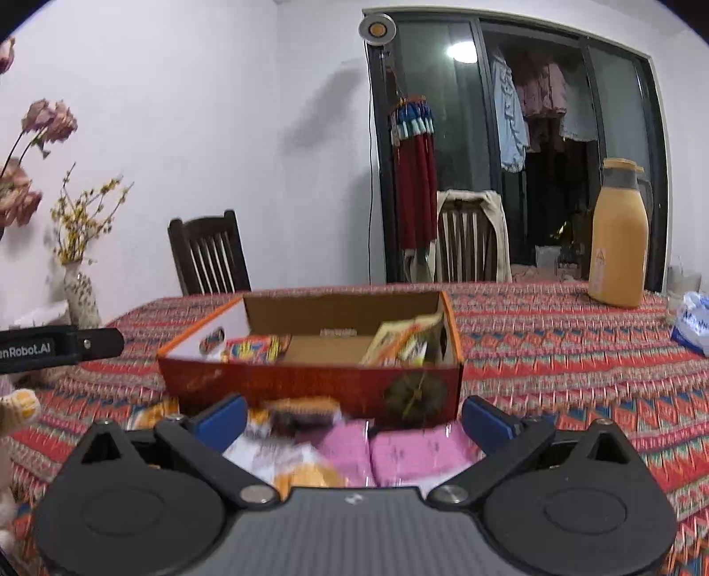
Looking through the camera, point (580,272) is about 122 inches away.
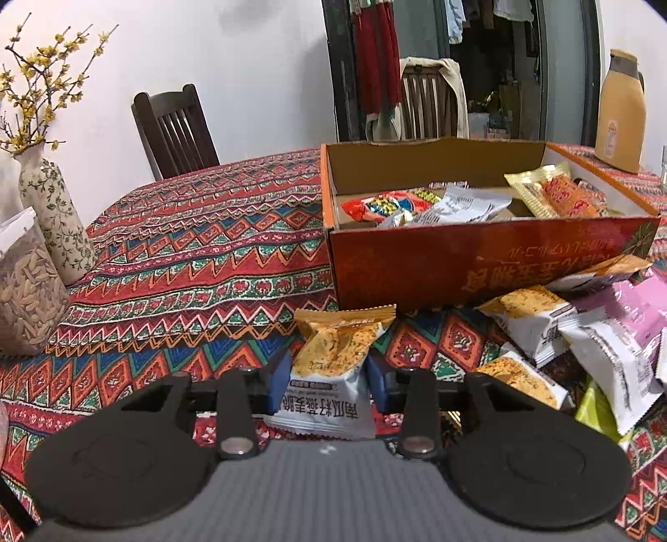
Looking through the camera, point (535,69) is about 90 inches away.
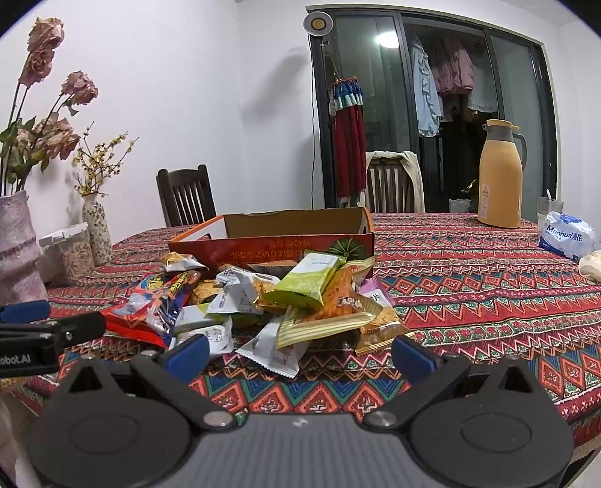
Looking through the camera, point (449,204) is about 134 inches away.
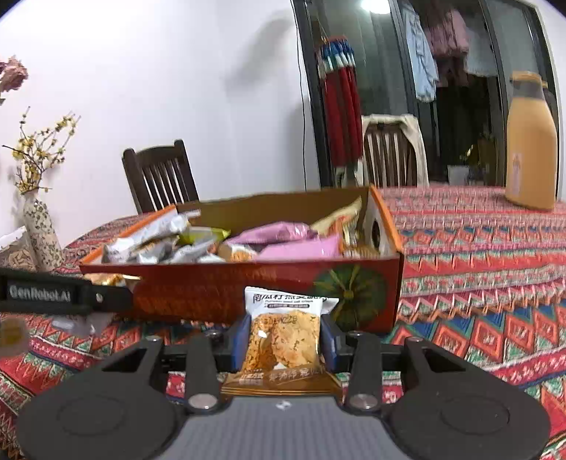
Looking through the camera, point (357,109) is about 54 inches away.
